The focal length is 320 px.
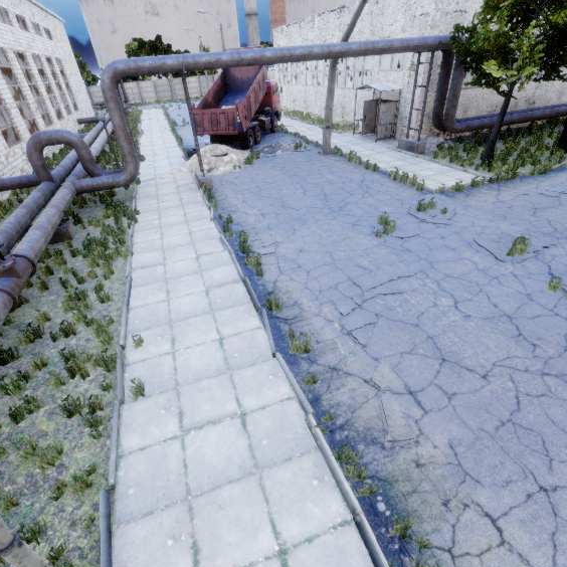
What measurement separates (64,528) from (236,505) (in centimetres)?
229

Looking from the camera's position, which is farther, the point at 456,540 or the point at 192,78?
the point at 192,78

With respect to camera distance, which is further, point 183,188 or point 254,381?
point 183,188

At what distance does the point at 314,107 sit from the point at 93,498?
114 ft

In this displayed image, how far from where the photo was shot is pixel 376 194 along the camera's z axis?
13.8m

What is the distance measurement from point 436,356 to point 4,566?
7.16 m

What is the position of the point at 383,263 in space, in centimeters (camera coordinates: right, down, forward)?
(282, -55, 916)

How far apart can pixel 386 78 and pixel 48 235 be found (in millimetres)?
21936

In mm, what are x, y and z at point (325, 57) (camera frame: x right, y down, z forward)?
(1854, -10110, 14637)

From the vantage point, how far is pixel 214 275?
911 cm

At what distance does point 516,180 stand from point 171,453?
16.5 m

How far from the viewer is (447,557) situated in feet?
12.3

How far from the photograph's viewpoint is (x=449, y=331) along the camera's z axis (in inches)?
268

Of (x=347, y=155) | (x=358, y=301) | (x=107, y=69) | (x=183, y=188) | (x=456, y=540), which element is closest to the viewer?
(x=456, y=540)

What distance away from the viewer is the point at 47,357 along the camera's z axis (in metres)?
6.82

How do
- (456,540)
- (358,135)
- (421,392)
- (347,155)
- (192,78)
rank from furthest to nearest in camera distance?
1. (192,78)
2. (358,135)
3. (347,155)
4. (421,392)
5. (456,540)

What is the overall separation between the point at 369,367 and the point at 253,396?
2244 millimetres

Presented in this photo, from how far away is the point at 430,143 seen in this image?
63.8ft

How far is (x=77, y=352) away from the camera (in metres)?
6.70

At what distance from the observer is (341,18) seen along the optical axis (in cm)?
2469

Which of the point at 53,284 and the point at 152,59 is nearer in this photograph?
the point at 53,284

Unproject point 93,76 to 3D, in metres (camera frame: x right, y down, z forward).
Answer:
(-35.87, -38.99, 60.73)

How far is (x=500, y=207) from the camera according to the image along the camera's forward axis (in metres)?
11.9
